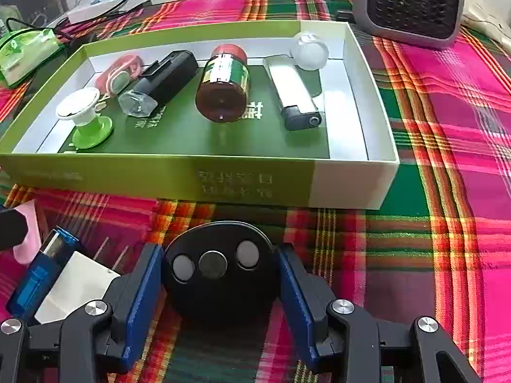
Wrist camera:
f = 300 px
Query: Work out the camera-relative left/right, up/down and forward/back move that takes the green box at (356, 125) to the spot where the brown bottle at (224, 86) is.
[A] left by 0.082 metres, down by 0.020 metres and back by 0.002 metres
[B] right by 0.082 metres, up by 0.020 metres and back by 0.002 metres
[C] right by 0.082 metres, down by 0.020 metres and back by 0.002 metres
[D] left by 0.082 metres, up by 0.020 metres and back by 0.002 metres
Result: D
Query: From this view, does the brown bottle appear narrower than 0.06 metres?
[A] Yes
[B] No
Result: A
